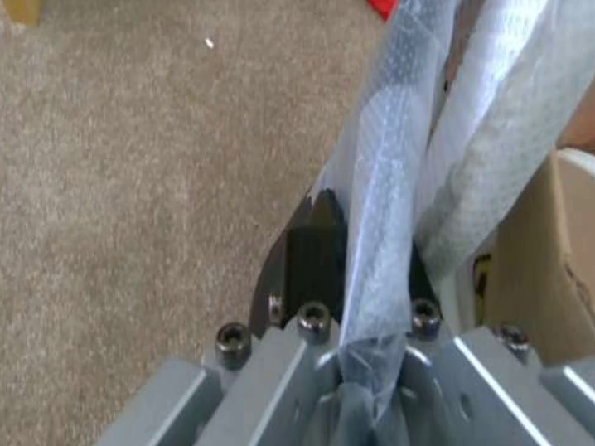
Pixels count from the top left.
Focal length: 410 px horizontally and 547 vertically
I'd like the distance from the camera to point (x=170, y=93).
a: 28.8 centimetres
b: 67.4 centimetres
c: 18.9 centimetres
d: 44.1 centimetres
d

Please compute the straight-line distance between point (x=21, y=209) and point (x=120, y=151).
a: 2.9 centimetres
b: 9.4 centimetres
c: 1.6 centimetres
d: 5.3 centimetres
b

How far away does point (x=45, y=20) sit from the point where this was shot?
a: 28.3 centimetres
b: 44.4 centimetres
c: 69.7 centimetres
b

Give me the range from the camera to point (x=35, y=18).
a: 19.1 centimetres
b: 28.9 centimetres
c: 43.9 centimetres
c

